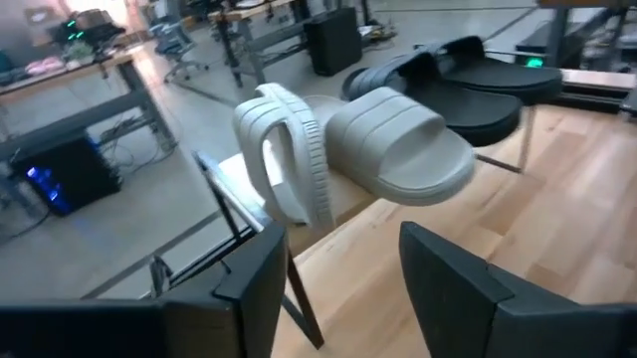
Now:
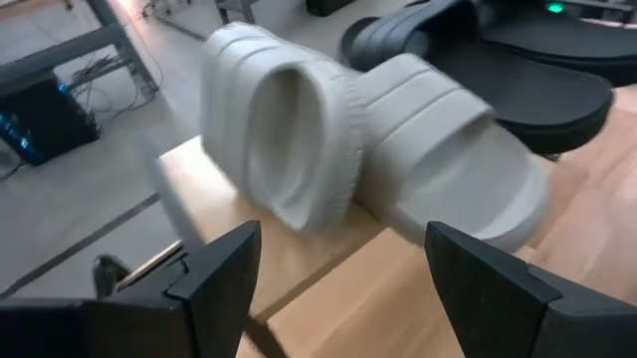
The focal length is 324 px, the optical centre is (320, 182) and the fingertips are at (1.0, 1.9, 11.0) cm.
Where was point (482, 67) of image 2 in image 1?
[443, 96]
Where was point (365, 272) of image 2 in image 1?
[365, 260]
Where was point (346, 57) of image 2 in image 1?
[347, 96]
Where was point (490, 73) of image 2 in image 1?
[447, 99]
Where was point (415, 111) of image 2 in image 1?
[386, 120]
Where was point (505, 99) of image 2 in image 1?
[455, 114]
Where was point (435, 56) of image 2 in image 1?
[411, 91]
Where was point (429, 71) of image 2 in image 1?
[399, 96]
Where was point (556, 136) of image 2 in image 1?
[485, 133]
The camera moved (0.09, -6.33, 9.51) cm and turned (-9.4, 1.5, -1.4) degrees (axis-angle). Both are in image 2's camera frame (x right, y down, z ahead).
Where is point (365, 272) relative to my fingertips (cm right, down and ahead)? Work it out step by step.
Match in image 1: (365, 260)
Lens distortion: small
With the camera's turn undone = (365, 260) rotated by (9.4, -1.5, 1.4) degrees = (354, 206)
Parallax in y = 206 - 272 = -66 px
Pixels from centre = 206 - 182 = 24 px
Depth = (focal length * move down - pixels from centre * move ahead) / parallax = (324 * (-6.33) - 24 * 9.51) / (-66) = (-2050.92 - 228.24) / (-66) = -2279.16 / (-66) = 34.5 cm
Right of the camera = (x - centre x) * depth / focal length = (365 - 320) * 34.5 / 324 = 4.8 cm
Down from the camera = (y - centre y) * depth / focal length = (272 - 182) * 34.5 / 324 = 9.6 cm
From the fingertips = (right, down, depth) - fingertips = (4.8, 9.6, 34.5) - (1.0, 1.9, 11.0) = (3.8, 7.7, 23.5) cm
Between the fingers? no
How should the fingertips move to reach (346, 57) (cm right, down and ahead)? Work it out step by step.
Match in image 1: (347, 96)
Lens distortion: small
With the camera's turn undone = (347, 96) rotated by (9.4, -1.5, 1.4) degrees = (343, 37)
Parallax in y = 37 - 57 = -20 px
Pixels from centre = 37 - 182 = -145 px
Depth = (focal length * move down - pixels from centre * move ahead) / parallax = (324 * (-6.33) - (-145) * 9.51) / (-20) = (-2050.92 - (-1378.95)) / (-20) = -671.97 / (-20) = 33.6 cm
Right of the camera = (x - centre x) * depth / focal length = (346 - 320) * 33.6 / 324 = 2.7 cm
Down from the camera = (y - centre y) * depth / focal length = (57 - 182) * 33.6 / 324 = -13.0 cm
From the fingertips = (right, down, depth) - fingertips = (2.7, -13.0, 33.6) - (1.0, 1.9, 11.0) = (1.7, -14.9, 22.6) cm
Between the fingers? no
